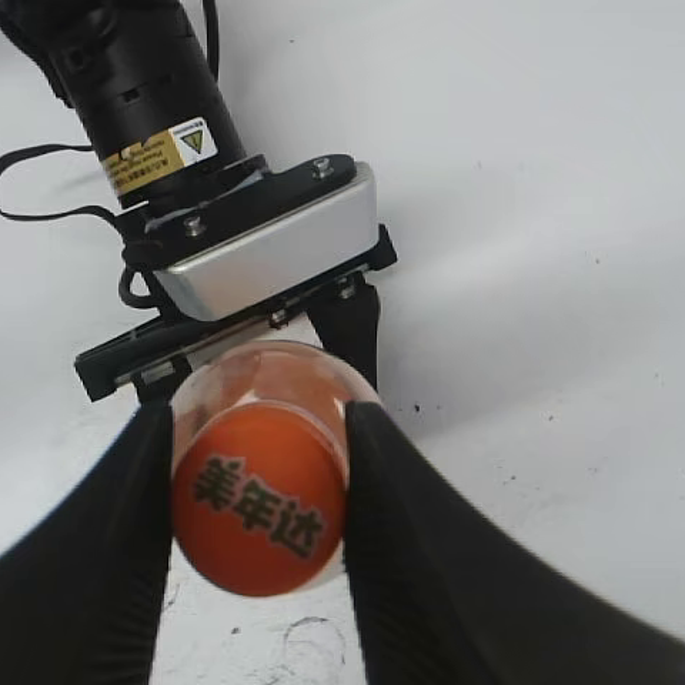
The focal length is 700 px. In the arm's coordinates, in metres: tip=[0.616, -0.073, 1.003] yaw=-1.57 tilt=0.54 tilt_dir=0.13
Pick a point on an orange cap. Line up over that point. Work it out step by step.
Orange cap: pixel (257, 493)
Spot straight below the gripper: (261, 462)
Offset right in the picture ≈ 0.000 m
Offset up in the picture ≈ -0.003 m
Picture right, in the arm's axes = (cos(yaw), sin(yaw)) = (cos(-1.57), sin(-1.57)) = (0.001, -1.000)
Picture up, in the arm's axes = (-sin(yaw), cos(yaw)) = (1.000, 0.001)
Move = offset right × picture right + offset up × picture up = 0.000 × (0.001, -1.000) + (-0.003) × (1.000, 0.001) = (-0.003, 0.000) m
New position = tip + move = (0.616, -0.073) + (-0.003, 0.000) = (0.613, -0.073) m
Length of the move = √((-0.003)² + 0.000²) = 0.003 m
Lined up before the move (within 0.02 m)? 0.003 < 0.02, so yes
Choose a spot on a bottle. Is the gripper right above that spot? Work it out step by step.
Bottle: pixel (260, 443)
Spot straight below the gripper: (261, 462)
Offset right in the picture ≈ 0.001 m
Offset up in the picture ≈ 0.004 m
Picture right, in the arm's axes = (cos(yaw), sin(yaw)) = (cos(-1.57), sin(-1.57)) = (0.001, -1.000)
Picture up, in the arm's axes = (-sin(yaw), cos(yaw)) = (1.000, 0.001)
Move = offset right × picture right + offset up × picture up = 0.001 × (0.001, -1.000) + 0.004 × (1.000, 0.001) = (0.004, -0.001) m
New position = tip + move = (0.616, -0.073) + (0.004, -0.001) = (0.620, -0.074) m
Length of the move = √(0.004² + (-0.001)²) = 0.004 m
Lined up (within 0.02 m)? 0.004 < 0.02, so yes
